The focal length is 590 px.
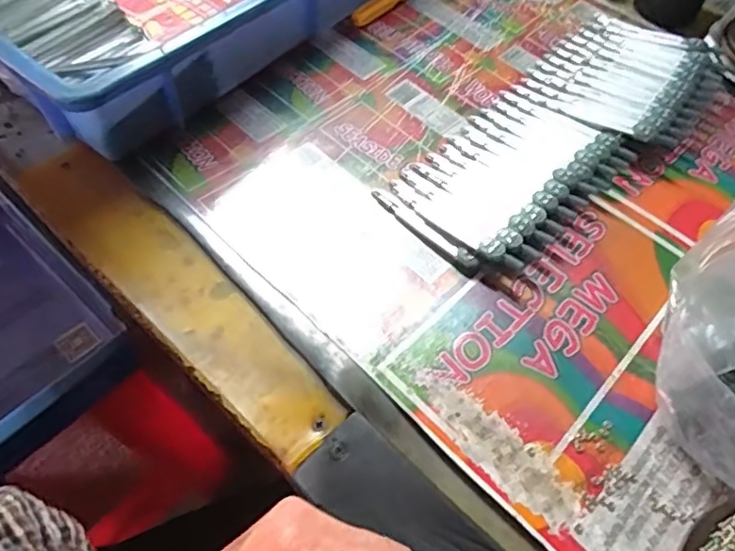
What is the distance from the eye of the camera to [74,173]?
1.446ft

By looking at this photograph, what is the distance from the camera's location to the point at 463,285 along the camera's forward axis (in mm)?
393

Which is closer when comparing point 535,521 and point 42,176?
point 535,521

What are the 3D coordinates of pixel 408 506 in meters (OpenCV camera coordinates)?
(0.022, 0.116, 0.312)

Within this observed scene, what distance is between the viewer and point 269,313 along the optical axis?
37.6 cm

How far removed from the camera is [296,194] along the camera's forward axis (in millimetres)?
417

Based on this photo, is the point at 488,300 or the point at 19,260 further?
the point at 19,260

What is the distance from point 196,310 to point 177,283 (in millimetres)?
25

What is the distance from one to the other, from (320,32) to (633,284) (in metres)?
0.338

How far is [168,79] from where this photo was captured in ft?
1.322

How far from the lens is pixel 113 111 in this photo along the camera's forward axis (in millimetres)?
389

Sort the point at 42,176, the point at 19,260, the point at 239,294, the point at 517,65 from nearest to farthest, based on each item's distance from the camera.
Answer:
the point at 239,294, the point at 42,176, the point at 517,65, the point at 19,260

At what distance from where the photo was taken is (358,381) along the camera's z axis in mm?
352

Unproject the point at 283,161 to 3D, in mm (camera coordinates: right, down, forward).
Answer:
(-62, -86, 440)

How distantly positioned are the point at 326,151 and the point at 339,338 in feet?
0.530

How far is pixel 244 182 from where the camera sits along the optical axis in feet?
1.415

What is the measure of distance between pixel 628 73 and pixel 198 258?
1.251 ft

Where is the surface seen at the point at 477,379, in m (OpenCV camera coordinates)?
(0.067, 0.061, 0.357)

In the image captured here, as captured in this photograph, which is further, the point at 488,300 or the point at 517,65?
the point at 517,65

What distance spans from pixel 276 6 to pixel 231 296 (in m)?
0.224

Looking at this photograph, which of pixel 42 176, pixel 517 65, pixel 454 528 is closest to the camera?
pixel 454 528

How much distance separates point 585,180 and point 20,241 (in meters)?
0.512

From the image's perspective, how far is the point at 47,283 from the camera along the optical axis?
1.817 feet
